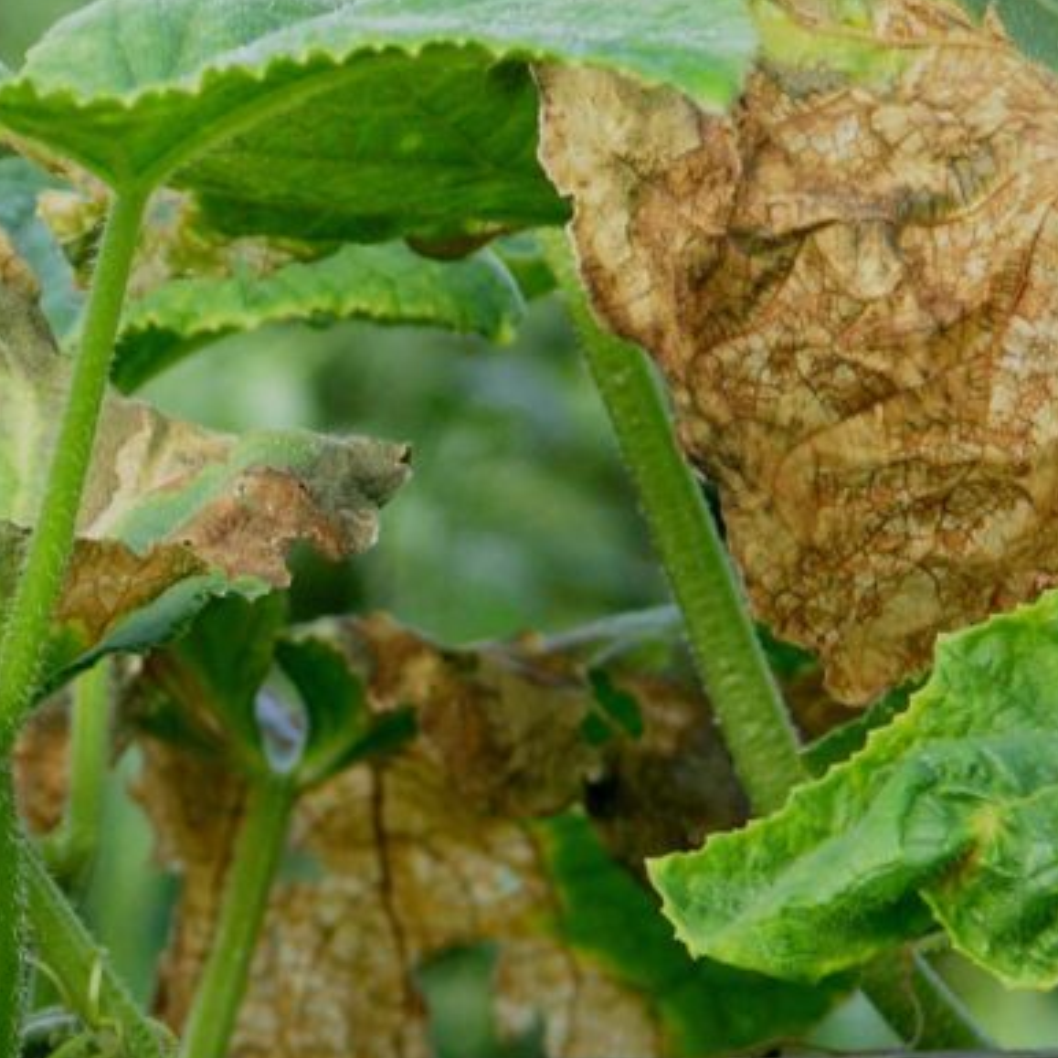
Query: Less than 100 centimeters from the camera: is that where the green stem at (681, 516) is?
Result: Yep
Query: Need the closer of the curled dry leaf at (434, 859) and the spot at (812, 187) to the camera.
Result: The spot at (812, 187) is nearer.
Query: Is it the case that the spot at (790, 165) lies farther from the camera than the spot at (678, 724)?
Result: Nope
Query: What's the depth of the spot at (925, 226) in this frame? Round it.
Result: Estimated at 50 centimeters.
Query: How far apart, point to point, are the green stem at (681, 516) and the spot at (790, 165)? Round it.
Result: Best guess: 8 centimeters.
